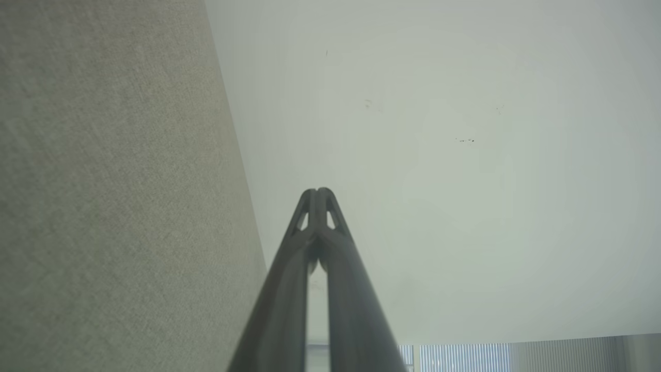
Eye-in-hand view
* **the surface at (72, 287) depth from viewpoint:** 0.132 metres
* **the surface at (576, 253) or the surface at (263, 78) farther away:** the surface at (576, 253)
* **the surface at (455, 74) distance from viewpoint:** 0.532 metres
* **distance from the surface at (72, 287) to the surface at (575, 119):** 0.861 metres
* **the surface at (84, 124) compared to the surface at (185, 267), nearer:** the surface at (84, 124)
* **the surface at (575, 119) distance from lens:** 0.565 metres
